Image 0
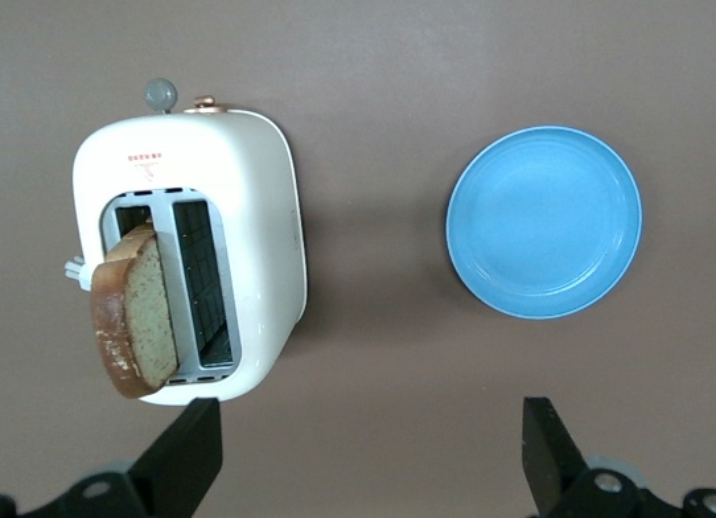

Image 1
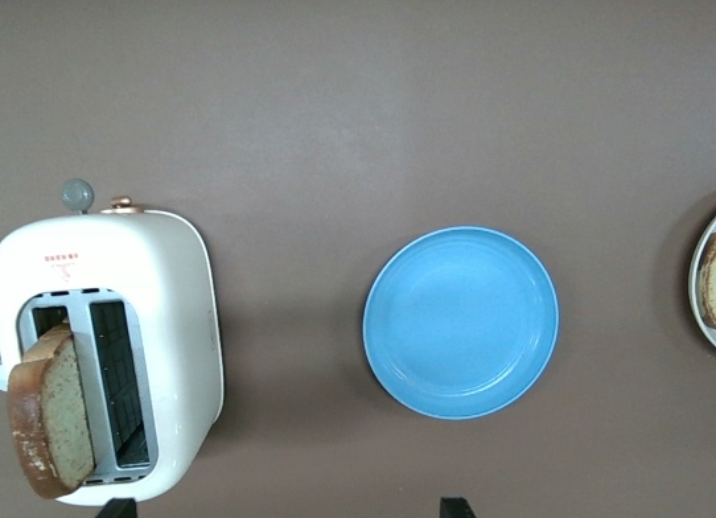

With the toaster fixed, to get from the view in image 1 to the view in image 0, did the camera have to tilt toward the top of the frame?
no
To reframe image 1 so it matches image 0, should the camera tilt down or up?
down
